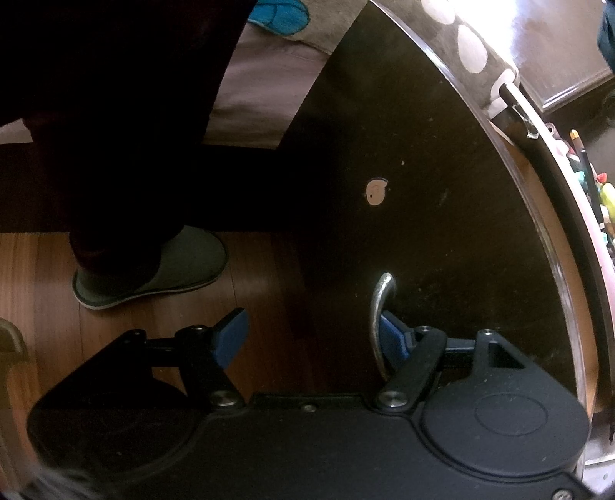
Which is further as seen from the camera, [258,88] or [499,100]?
[499,100]

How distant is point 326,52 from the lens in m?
0.239

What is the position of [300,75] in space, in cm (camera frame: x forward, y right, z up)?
(25.5, -1.0, 18.2)

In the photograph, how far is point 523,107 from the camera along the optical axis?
0.241 metres

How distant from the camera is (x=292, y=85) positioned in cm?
26.2

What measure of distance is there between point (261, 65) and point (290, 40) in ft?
0.127

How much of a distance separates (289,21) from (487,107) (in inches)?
13.42

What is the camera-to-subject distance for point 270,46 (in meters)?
0.220

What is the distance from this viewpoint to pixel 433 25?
23.0 centimetres

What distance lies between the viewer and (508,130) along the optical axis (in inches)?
10.63

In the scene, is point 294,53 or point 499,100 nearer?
point 294,53

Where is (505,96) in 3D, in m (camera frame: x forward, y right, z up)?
(0.261, 0.248, 0.198)

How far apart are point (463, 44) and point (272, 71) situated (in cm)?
25.1

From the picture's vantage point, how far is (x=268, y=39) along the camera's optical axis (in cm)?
21.3

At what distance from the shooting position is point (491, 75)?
1.007 feet

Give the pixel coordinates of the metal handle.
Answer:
[379, 308]

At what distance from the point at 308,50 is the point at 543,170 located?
28.9cm
